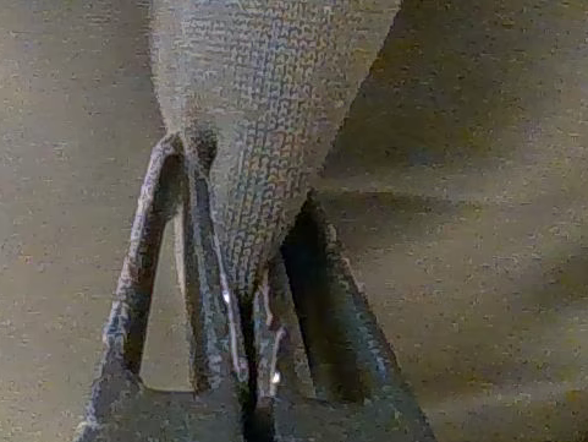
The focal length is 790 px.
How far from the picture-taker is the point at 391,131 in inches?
6.40

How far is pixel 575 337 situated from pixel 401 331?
37mm

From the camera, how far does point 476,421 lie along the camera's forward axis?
20.0cm

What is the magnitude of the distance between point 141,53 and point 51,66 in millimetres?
22

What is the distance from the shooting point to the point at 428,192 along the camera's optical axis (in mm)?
169

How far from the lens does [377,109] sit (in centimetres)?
16.1

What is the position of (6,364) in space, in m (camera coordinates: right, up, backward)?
(-0.076, -0.038, -0.201)

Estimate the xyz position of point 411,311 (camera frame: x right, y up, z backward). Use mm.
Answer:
(25, -20, -186)

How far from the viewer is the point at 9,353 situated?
0.658ft

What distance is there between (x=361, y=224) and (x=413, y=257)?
0.014 m

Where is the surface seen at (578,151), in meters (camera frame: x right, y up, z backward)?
(0.054, 0.014, -0.162)

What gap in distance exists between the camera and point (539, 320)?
18.8 cm

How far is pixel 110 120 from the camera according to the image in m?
0.173

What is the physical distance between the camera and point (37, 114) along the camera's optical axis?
0.175m

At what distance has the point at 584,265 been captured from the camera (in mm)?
179
